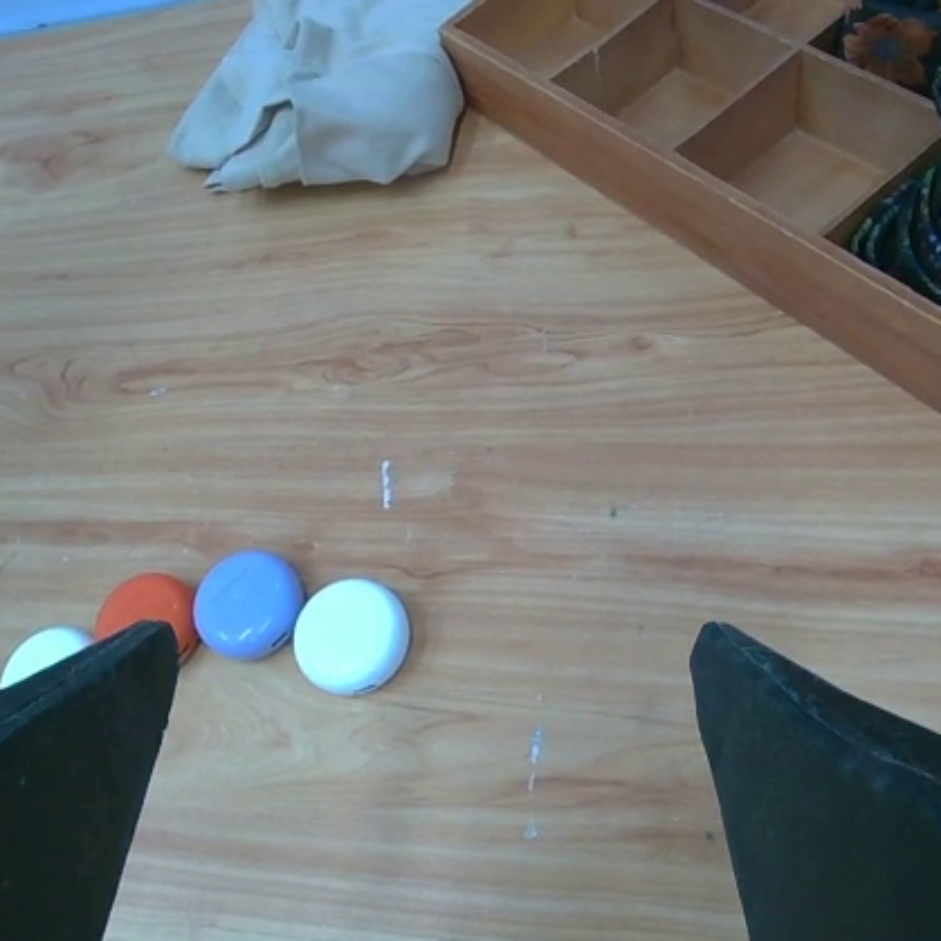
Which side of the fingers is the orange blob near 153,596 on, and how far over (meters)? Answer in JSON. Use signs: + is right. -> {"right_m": -0.135}
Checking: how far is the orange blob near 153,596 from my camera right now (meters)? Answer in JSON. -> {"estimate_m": 0.390}
